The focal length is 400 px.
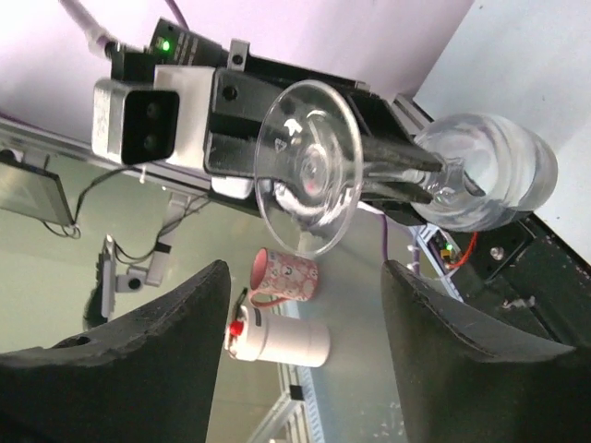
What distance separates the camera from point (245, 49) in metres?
0.217

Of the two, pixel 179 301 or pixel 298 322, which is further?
pixel 298 322

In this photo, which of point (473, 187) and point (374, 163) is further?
point (473, 187)

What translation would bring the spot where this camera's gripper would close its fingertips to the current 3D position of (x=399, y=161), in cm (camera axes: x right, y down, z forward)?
(4.5, -4.6, 3.4)

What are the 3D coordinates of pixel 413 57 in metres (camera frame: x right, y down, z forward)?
(0.204, -0.283, 0.679)

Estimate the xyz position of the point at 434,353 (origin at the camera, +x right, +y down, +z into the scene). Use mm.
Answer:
(29, 28, 82)

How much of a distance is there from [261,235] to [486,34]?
56.9cm

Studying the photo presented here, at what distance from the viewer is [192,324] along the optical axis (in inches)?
3.85

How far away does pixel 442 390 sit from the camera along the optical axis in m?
0.077

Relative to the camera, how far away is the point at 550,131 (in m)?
0.413

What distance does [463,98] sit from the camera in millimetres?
556

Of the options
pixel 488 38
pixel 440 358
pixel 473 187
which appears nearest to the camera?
pixel 440 358

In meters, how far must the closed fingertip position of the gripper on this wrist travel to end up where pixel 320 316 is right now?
0.625

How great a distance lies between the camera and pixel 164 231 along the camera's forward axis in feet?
2.552

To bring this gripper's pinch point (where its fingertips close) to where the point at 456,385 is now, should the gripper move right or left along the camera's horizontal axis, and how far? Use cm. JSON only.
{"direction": "right", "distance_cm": 2.5}

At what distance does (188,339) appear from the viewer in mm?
96

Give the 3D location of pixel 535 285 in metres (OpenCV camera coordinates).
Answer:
(0.235, 0.063, 0.381)

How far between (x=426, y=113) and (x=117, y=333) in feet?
2.062

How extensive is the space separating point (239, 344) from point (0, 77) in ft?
1.799

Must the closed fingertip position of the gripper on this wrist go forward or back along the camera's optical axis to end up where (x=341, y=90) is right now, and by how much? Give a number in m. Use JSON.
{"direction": "forward", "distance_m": 0.082}

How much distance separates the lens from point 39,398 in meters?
0.049

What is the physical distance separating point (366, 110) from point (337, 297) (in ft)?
1.743

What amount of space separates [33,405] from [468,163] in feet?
0.806

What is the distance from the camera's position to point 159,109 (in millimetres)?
216

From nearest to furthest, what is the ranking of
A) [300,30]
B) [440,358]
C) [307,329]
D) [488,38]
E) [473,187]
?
1. [440,358]
2. [473,187]
3. [488,38]
4. [300,30]
5. [307,329]

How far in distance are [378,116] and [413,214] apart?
20.8 cm

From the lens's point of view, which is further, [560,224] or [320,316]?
[320,316]
